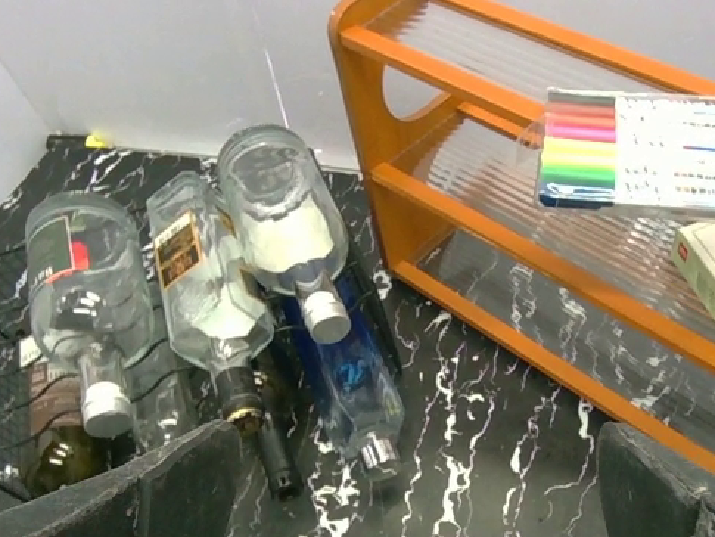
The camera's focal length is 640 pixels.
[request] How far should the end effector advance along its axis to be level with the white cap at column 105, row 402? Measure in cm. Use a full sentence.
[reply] The white cap at column 105, row 402 lies ahead of the gripper tips, along the gripper axis, by 20.0 centimeters.
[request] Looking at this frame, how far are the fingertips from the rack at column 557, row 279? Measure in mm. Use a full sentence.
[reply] The rack at column 557, row 279 is located 387 millimeters from the end effector's fingertips.
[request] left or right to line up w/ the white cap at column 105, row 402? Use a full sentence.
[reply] For alignment with the white cap at column 105, row 402, the direction of travel is left.
